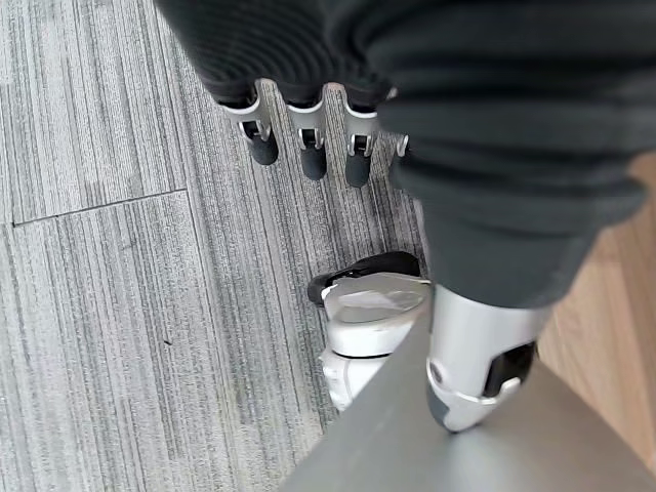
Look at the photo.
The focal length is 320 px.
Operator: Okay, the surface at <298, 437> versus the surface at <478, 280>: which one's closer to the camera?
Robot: The surface at <478, 280>.
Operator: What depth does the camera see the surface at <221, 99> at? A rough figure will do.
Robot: 122 millimetres.
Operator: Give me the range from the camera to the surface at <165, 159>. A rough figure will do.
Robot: 558 millimetres.
